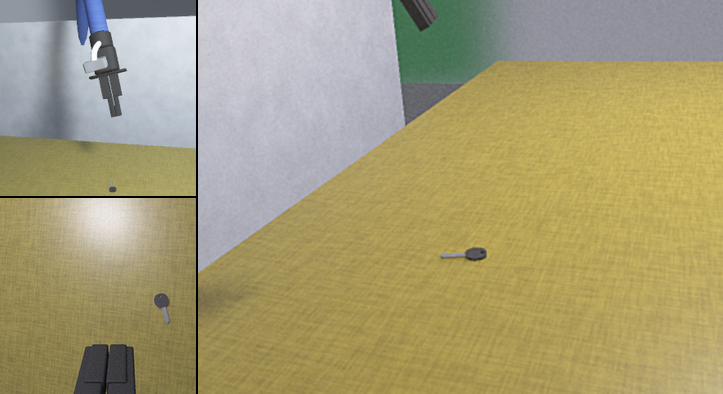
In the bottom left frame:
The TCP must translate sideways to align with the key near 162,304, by 2.5 inches right.
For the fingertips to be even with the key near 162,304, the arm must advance 7.4 inches.
